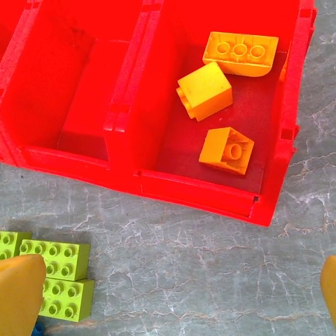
[request] To grab the red tray at [62, 157], do I steer left or right? Tell me briefly.
[reply] Left, as far as I can tell.
